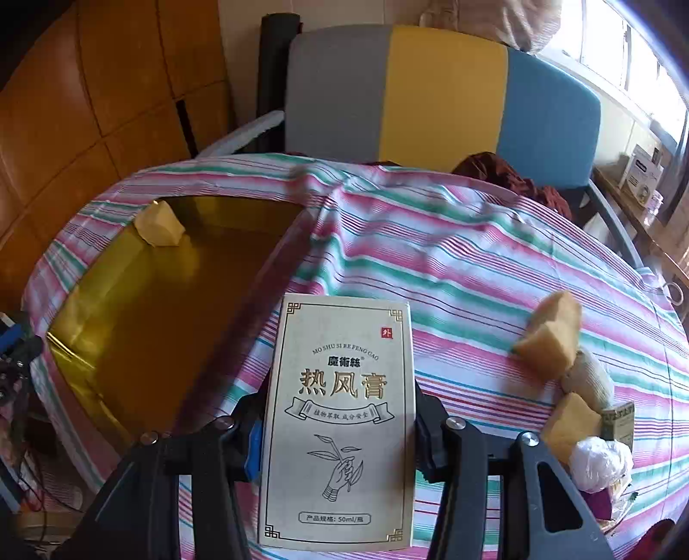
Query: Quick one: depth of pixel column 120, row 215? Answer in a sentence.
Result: The estimated depth of pixel column 120, row 215 from the camera is 41.9 cm.
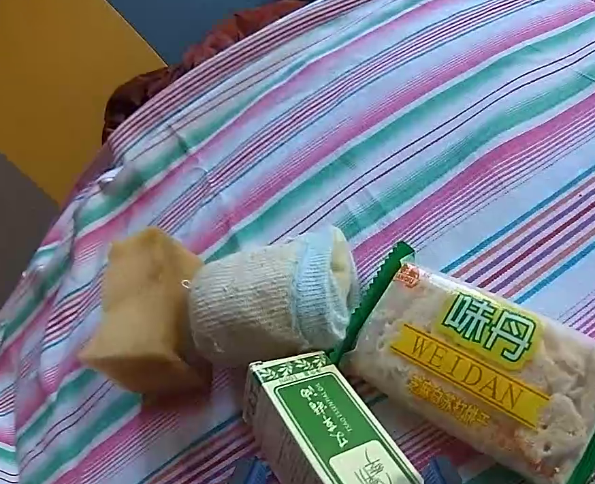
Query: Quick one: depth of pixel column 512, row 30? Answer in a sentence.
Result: The estimated depth of pixel column 512, row 30 from the camera is 24.5 cm.
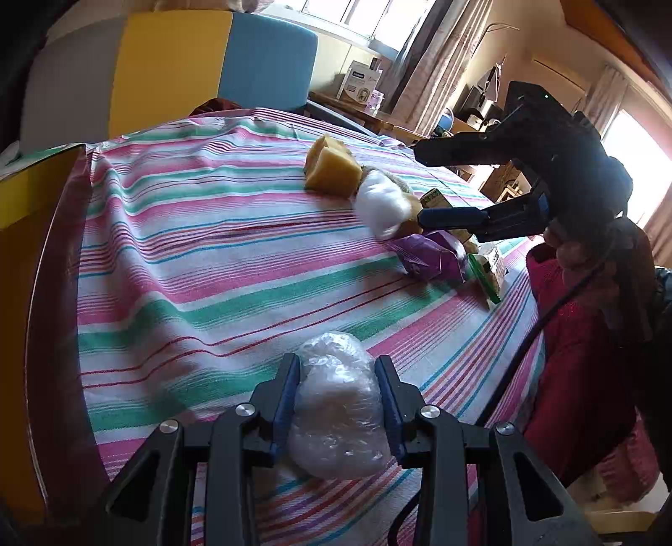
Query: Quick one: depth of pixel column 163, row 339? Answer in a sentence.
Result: The estimated depth of pixel column 163, row 339 from the camera is 10.1 cm.
